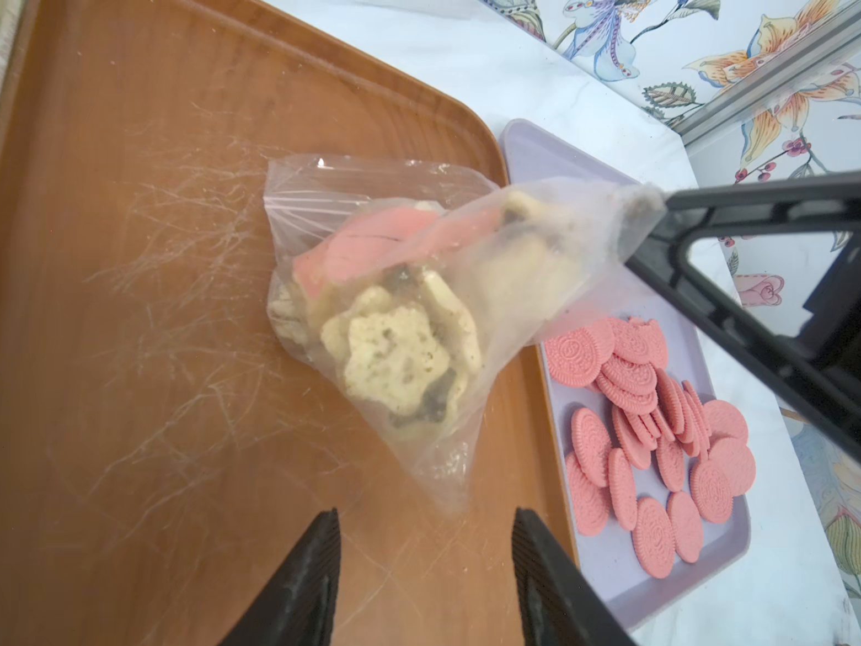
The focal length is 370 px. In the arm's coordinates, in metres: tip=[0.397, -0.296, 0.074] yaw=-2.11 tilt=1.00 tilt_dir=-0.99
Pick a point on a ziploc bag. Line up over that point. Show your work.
Ziploc bag: at (429, 265)
Going straight down, the gripper lands at: (346, 519)
Error right in the image: about -0.011 m, ignoring height (the point only appears right of the landing spot because of the viewpoint)
Error up in the image: about 0.062 m
Image right, in the arm's axes = (cos(yaw), sin(yaw)) = (cos(-2.11), sin(-2.11)) = (-0.513, -0.858)
Image up, in the arm's axes = (-sin(yaw), cos(yaw)) = (0.858, -0.513)
Move = error right * image right + error up * image up = -0.011 * (-0.513, -0.858) + 0.062 * (0.858, -0.513) = (0.059, -0.022) m
Goal = tip + move = (0.397, -0.296) + (0.059, -0.022) = (0.456, -0.318) m
Distance to move = sqrt(0.059^2 + (-0.022)^2) = 0.063 m
Lined up to begin with (within 0.02 m)? 0.063 >= 0.02, so no
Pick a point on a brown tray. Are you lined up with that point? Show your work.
Brown tray: at (131, 449)
Going straight down, the gripper lands at: (346, 519)
Error right in the image: about -0.069 m
Error up in the image: about 0.020 m
Image right, in the arm's axes = (cos(yaw), sin(yaw)) = (cos(-2.11), sin(-2.11)) = (-0.513, -0.858)
Image up, in the arm's axes = (-sin(yaw), cos(yaw)) = (0.858, -0.513)
Move = error right * image right + error up * image up = -0.069 * (-0.513, -0.858) + 0.020 * (0.858, -0.513) = (0.053, 0.049) m
Goal = tip + move = (0.397, -0.296) + (0.053, 0.049) = (0.450, -0.247) m
Distance to move = sqrt(0.053^2 + 0.049^2) = 0.072 m
Lined up (within 0.02 m)? 0.072 >= 0.02, so no
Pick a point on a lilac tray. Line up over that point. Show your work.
Lilac tray: at (539, 155)
Going straight down, the gripper lands at: (346, 519)
Error right in the image: about 0.138 m
Error up in the image: about 0.237 m
Image right, in the arm's axes = (cos(yaw), sin(yaw)) = (cos(-2.11), sin(-2.11)) = (-0.513, -0.858)
Image up, in the arm's axes = (-sin(yaw), cos(yaw)) = (0.858, -0.513)
Move = error right * image right + error up * image up = 0.138 * (-0.513, -0.858) + 0.237 * (0.858, -0.513) = (0.133, -0.240) m
Goal = tip + move = (0.397, -0.296) + (0.133, -0.240) = (0.530, -0.536) m
Distance to move = sqrt(0.133^2 + (-0.240)^2) = 0.274 m
Lined up to begin with (within 0.02 m)? 0.274 >= 0.02, so no
